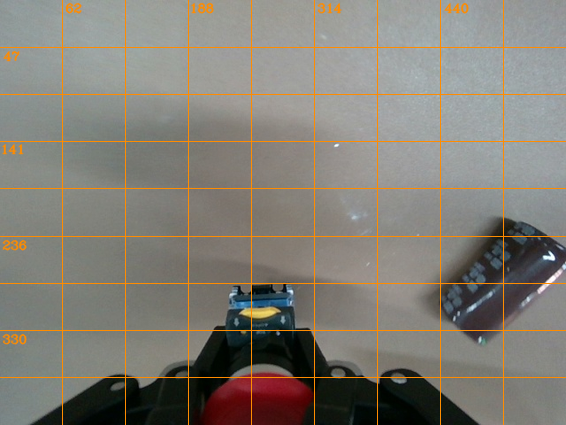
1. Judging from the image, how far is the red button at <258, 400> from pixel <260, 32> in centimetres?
~15.3 cm
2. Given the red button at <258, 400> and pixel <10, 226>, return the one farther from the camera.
pixel <10, 226>
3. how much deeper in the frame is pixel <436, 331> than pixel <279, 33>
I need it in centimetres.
~4.1 cm
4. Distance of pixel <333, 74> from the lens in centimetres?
~16.3 cm
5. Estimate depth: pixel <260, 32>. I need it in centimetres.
~16.0 cm
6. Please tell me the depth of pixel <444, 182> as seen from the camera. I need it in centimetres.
~17.6 cm
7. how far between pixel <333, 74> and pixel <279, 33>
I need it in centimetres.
~3.2 cm
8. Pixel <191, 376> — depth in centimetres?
~11.4 cm
